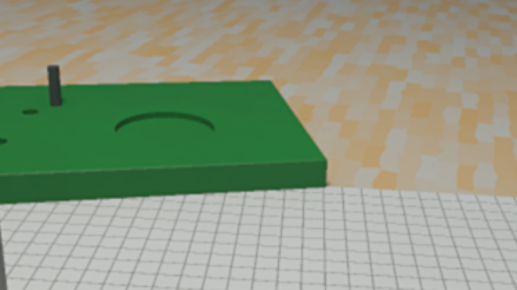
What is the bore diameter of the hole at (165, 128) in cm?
5.0cm

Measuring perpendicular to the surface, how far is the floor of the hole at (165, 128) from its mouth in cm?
0.3cm

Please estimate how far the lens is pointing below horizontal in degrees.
21 deg

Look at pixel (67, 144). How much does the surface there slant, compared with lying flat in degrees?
0 deg

